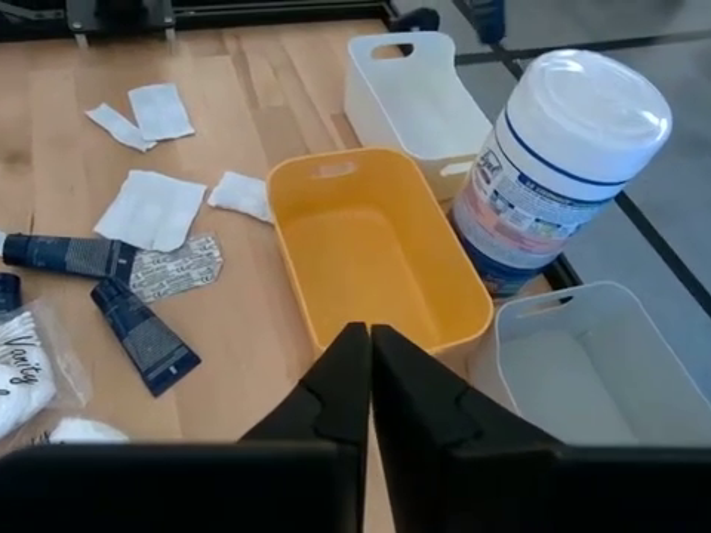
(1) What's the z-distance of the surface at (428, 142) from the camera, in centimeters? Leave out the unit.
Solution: 59.0
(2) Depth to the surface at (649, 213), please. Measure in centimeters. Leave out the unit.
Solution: 187.5
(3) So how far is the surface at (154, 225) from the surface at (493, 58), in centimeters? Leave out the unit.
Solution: 217.9
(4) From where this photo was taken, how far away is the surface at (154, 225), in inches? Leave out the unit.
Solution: 17.8
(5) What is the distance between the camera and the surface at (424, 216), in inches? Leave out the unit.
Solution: 17.6
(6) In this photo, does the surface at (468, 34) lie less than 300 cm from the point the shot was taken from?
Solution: Yep
